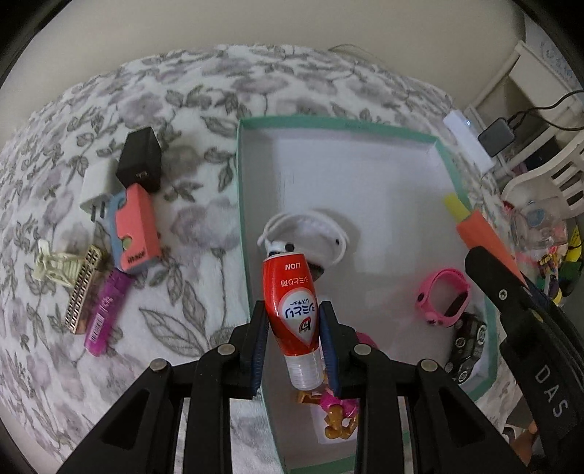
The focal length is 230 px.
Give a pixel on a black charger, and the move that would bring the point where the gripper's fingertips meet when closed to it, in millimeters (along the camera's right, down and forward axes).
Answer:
(141, 160), offset (-112, -102, 0)

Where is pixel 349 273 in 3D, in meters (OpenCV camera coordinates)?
(0.045, 0.017, 0.166)

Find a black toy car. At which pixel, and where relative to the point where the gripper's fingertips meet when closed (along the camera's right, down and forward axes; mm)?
[467, 339], offset (159, 45, 14)

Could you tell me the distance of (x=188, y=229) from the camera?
16.1 cm

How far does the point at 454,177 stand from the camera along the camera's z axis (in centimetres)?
19.0

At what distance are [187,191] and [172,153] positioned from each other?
0.051 meters

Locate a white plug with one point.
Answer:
[95, 189]

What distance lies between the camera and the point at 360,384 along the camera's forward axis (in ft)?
0.214

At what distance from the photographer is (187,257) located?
0.155 meters

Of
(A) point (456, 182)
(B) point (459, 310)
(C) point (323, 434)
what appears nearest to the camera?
(C) point (323, 434)

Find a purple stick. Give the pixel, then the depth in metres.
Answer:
[104,317], 0.123 metres

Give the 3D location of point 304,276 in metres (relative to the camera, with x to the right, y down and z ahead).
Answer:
(0.006, 0.013, 0.108)

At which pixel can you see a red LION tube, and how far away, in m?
[292, 310], 0.103 m

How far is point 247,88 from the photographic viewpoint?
0.212m

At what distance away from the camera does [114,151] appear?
0.170 meters

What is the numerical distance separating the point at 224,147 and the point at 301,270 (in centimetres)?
14.6

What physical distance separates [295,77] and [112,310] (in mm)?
325

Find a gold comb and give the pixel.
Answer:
(82, 287)

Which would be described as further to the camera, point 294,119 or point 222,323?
point 294,119

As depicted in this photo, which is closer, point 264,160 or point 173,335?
point 173,335

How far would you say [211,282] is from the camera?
0.154 m

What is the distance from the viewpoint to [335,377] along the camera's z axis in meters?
0.070

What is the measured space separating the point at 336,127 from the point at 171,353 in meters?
0.236
